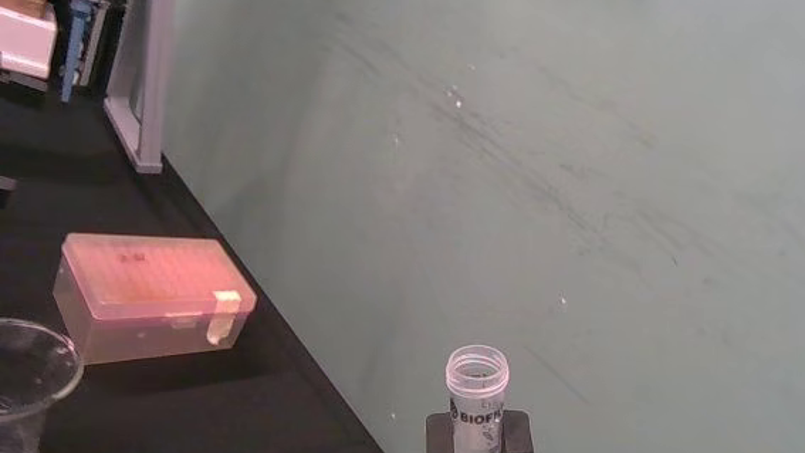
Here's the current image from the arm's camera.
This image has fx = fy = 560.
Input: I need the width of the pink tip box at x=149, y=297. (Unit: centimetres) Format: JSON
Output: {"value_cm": 9.2}
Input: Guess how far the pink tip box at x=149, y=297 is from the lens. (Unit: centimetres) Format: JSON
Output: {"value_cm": 38.4}
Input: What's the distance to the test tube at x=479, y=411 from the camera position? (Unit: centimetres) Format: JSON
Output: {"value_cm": 14.6}
